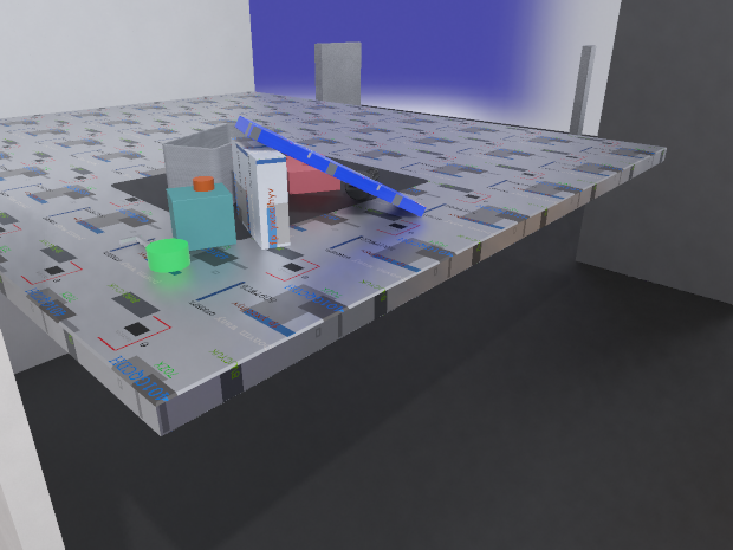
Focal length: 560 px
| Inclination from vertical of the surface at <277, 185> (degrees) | 0 degrees |
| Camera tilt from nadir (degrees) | 65 degrees |
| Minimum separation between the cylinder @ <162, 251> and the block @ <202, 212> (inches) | 0.4 inches |
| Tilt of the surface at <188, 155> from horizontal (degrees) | 90 degrees |
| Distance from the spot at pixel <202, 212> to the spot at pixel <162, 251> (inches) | 2.6 inches |
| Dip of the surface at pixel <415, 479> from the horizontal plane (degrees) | 0 degrees |
